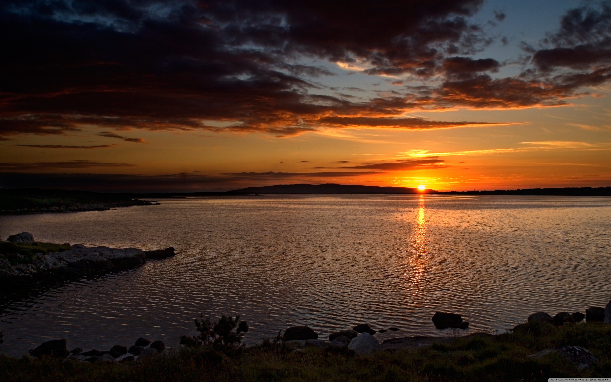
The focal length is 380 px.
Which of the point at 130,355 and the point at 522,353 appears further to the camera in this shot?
the point at 130,355

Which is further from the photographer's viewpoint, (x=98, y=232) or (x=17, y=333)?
(x=98, y=232)

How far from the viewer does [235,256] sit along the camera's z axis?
4303cm

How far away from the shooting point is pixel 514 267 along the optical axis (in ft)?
116

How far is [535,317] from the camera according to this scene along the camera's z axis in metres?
19.6

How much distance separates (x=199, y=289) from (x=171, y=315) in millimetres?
5720

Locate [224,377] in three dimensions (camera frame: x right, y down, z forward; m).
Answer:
(-2.37, 5.44, 11.06)

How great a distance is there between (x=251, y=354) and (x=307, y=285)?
15.8 m

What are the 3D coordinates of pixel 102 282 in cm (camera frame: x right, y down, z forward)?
(-1706, 767, 3180)

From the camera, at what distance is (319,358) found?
13.3m

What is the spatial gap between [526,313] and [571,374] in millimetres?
12988

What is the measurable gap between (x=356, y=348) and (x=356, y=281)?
1542 centimetres

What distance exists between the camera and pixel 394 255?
43844 mm

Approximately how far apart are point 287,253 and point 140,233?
33.9 meters

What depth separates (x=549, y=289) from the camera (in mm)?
27391

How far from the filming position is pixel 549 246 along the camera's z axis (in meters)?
48.8

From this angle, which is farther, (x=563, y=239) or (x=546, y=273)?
(x=563, y=239)

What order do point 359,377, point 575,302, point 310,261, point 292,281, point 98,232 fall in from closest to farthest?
point 359,377 < point 575,302 < point 292,281 < point 310,261 < point 98,232

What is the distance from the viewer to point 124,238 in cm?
5922

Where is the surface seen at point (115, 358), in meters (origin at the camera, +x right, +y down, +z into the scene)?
(-8.36, 7.37, 16.69)

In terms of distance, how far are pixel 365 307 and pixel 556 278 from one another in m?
17.8

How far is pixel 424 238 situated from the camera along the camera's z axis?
60531 mm

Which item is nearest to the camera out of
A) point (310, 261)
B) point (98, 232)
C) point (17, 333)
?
point (17, 333)
